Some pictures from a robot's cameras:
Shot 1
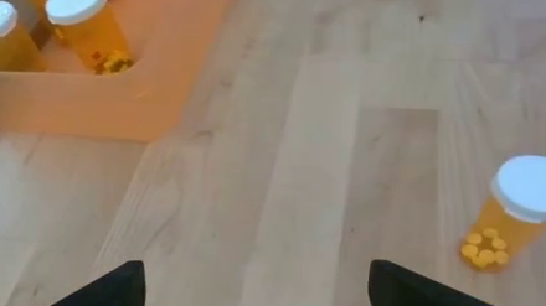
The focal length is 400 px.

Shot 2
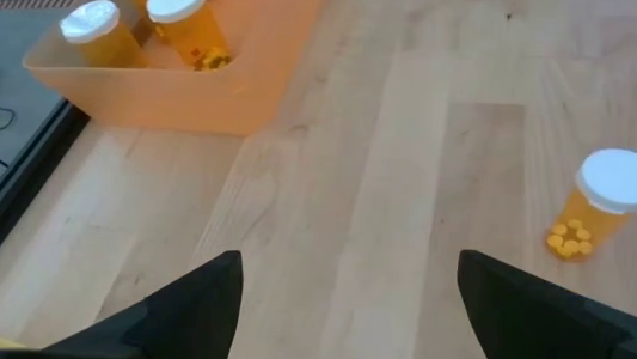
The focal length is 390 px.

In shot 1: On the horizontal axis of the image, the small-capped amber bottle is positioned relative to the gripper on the right.
